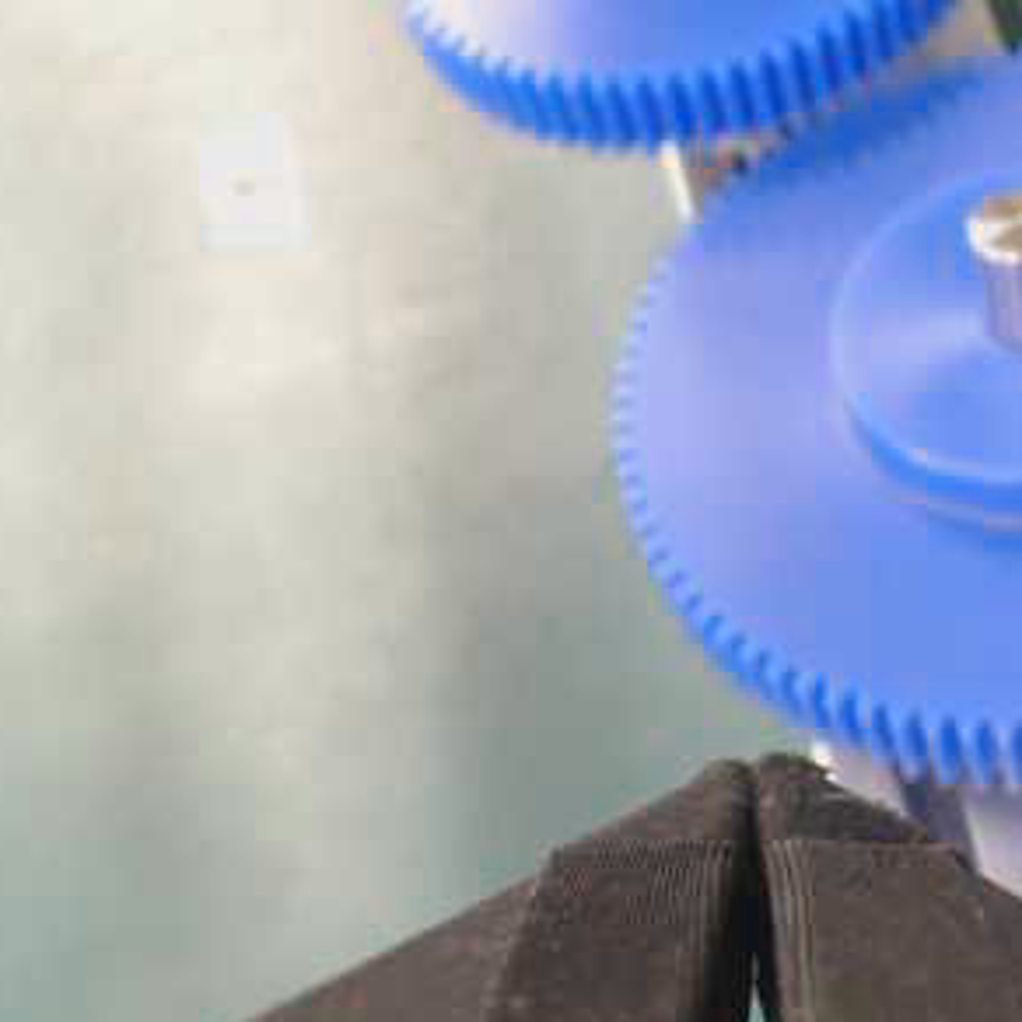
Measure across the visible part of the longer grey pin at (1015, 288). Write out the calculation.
Actual size ≈ 1.9 cm
Edge pixels: (1015, 194), (1015, 344)
Apparent size = 344 - 194 = 150 px
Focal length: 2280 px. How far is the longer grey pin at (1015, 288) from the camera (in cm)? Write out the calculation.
Distance from the camera = focal length · actual size / apparent size = 2280 · 1.9 / 150 = 28.9 cm
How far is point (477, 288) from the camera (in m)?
0.406
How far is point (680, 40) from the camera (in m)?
0.334
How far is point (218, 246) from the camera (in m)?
0.423
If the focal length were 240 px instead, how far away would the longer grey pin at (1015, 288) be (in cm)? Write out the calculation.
Distance from the camera = focal length · actual size / apparent size = 240 · 1.9 / 150 = 3.0 cm
